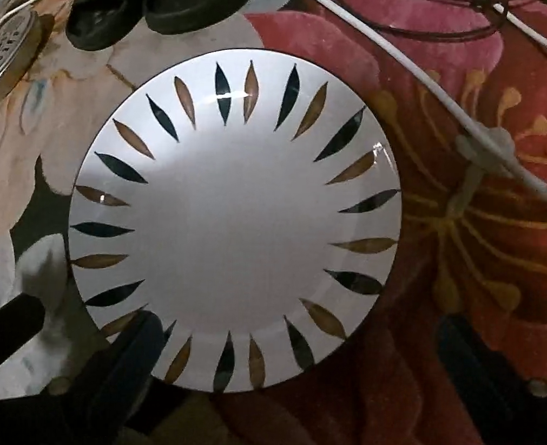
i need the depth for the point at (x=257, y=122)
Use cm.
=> I'd say 20.4cm.
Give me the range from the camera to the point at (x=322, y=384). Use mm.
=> Depth: 172mm.
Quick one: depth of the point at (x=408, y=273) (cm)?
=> The point at (x=408, y=273) sits about 17.5cm away.
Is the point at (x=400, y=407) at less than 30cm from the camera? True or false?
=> True.
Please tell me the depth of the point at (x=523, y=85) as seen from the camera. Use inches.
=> Around 7.3in.
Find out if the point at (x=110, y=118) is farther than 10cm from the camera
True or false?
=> True.
